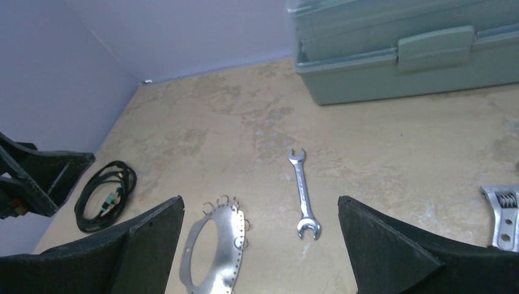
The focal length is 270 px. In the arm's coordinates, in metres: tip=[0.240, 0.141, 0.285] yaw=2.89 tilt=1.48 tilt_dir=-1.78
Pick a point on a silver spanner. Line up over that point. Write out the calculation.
Silver spanner: pixel (308, 223)
Going straight down, the gripper lands at: (343, 288)
Error right in the picture ≈ -0.037 m
Error up in the picture ≈ 0.094 m
Picture right, in the arm's axes = (cos(yaw), sin(yaw)) = (cos(2.89), sin(2.89)) = (-0.969, 0.249)
Picture up, in the arm's axes = (-sin(yaw), cos(yaw)) = (-0.249, -0.969)
Move = error right × picture right + error up × picture up = -0.037 × (-0.969, 0.249) + 0.094 × (-0.249, -0.969) = (0.012, -0.100) m
Target = tip + move = (0.240, 0.141) + (0.012, -0.100) = (0.252, 0.041) m
Distance to move = √(0.012² + (-0.100)²) = 0.101 m
Lined up before moving (within 0.02 m)? 0.101 ≥ 0.02, so no
